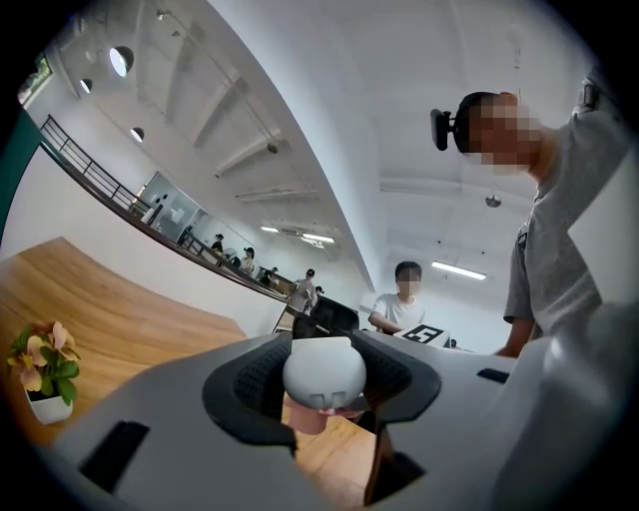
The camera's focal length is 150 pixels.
Operator: Let me know the depth of the spot at pixel (298,255). Give it in m.
Robot: about 5.66m
Operator: How far is the spot at pixel (277,306) away from the spot at pixel (298,255) (m)?
Robot: about 4.51m
Operator: What's the depth of the spot at pixel (312,196) in this frame (m)?
Robot: about 3.77m
Operator: What's the front-to-back distance from the spot at pixel (323,388) to the spot at pixel (432,321), relative to the camera (m)?
Robot: about 3.25m
Operator: Give the depth of the spot at pixel (264,331) relative to the camera. Give it in m.
Robot: about 1.13m
Operator: Roughly how far is the spot at pixel (264,331) from the spot at pixel (312,196) in the actual scene (m)?
Robot: about 3.47m
